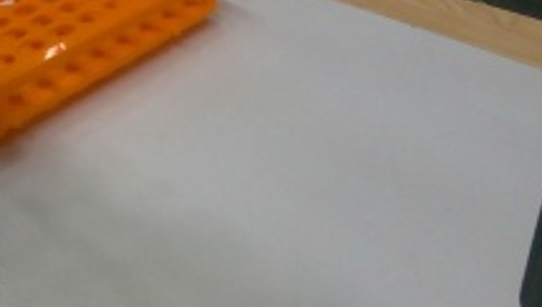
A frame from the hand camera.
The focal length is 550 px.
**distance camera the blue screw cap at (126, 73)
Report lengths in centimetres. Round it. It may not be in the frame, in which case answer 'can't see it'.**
can't see it

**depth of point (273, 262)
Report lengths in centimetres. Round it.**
Point (273, 262) sits about 27 cm away.

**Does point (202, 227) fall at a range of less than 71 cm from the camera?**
Yes

